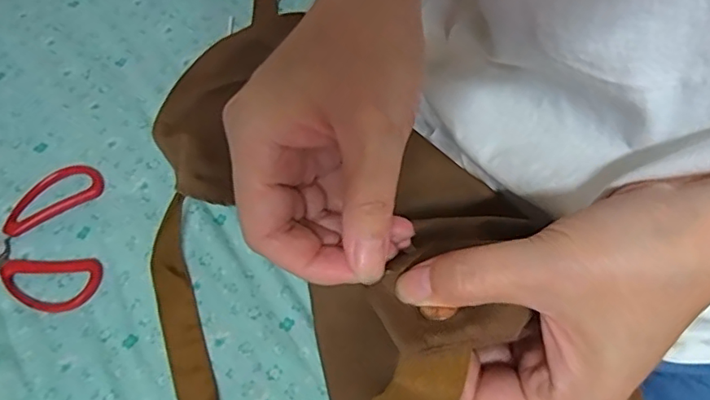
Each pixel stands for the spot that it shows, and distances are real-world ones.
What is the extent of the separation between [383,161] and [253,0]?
0.494 meters

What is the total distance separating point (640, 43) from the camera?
0.191 metres

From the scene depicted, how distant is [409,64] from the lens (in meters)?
0.201

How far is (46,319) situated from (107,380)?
0.082 m

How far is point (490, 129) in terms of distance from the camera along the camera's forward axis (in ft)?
0.980

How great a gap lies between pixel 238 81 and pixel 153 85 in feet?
0.433

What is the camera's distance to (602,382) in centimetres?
18.1

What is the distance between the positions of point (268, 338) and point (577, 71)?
338 mm

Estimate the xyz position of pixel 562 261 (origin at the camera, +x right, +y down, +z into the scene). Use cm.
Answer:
(7.0, 2.0, 17.7)

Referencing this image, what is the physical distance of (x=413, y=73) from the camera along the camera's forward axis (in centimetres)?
20.0

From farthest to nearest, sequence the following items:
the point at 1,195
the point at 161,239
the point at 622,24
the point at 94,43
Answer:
the point at 94,43, the point at 1,195, the point at 161,239, the point at 622,24

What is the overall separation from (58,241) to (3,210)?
0.226 feet

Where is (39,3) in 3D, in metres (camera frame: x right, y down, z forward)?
(-0.363, -0.231, 0.691)

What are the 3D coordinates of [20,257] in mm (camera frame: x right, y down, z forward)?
(-285, 49, 525)

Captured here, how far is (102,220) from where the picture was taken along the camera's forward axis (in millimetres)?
531

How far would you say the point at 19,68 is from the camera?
64.0 centimetres

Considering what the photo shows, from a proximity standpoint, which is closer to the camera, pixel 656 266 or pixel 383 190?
pixel 656 266

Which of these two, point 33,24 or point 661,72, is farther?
point 33,24

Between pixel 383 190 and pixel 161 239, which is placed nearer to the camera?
pixel 383 190

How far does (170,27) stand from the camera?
2.128ft

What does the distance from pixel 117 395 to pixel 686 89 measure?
43.9 centimetres

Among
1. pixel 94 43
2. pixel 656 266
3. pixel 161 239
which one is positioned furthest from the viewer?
pixel 94 43

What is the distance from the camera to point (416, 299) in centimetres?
20.4
